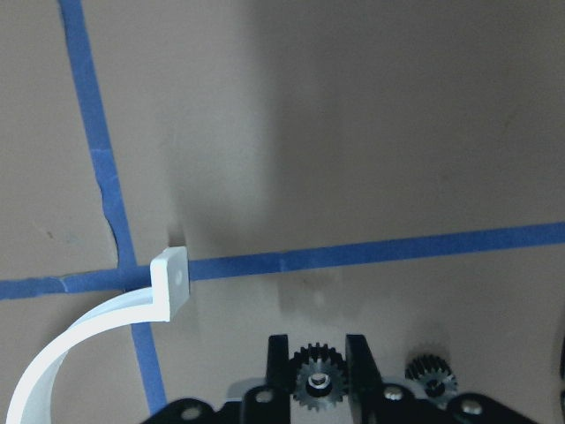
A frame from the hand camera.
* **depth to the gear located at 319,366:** 0.139m
